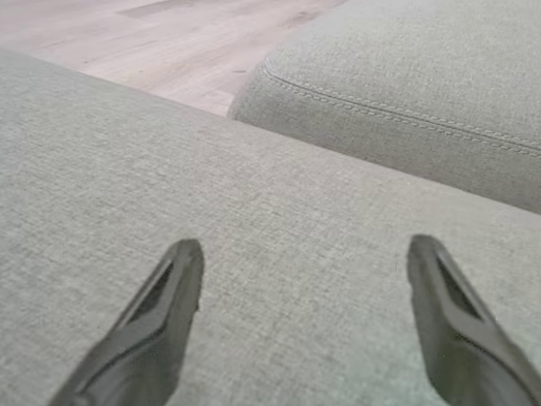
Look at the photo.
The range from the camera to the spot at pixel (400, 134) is 376mm.
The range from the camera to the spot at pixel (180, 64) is 1350mm.
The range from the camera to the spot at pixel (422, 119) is 375mm.
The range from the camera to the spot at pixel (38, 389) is 102mm.
